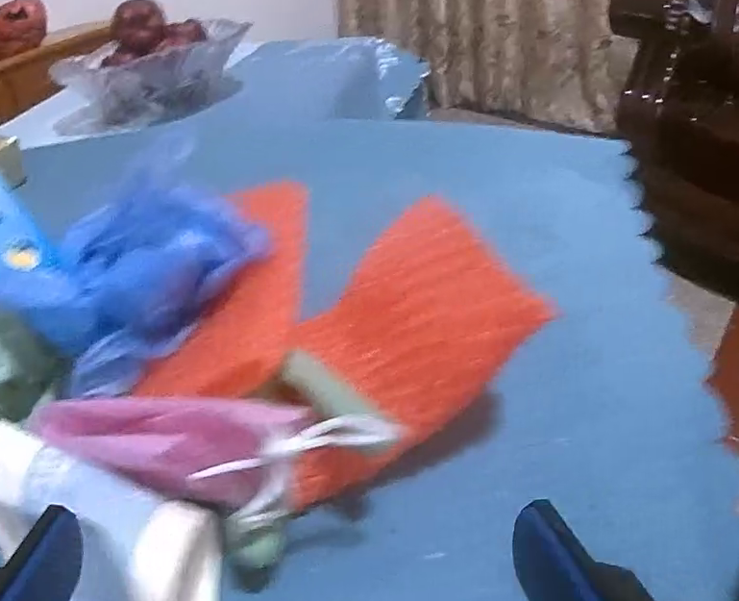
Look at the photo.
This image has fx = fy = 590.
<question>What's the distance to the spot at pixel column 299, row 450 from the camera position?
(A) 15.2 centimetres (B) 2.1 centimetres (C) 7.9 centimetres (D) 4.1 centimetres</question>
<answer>A</answer>
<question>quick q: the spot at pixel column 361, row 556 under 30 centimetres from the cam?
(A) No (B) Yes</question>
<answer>B</answer>
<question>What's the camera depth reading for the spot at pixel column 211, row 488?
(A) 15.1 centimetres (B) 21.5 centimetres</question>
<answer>A</answer>
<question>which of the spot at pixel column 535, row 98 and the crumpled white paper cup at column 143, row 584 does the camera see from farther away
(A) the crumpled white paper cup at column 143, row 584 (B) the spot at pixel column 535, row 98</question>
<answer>B</answer>
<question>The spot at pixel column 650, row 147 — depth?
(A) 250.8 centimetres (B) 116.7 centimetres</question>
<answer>B</answer>
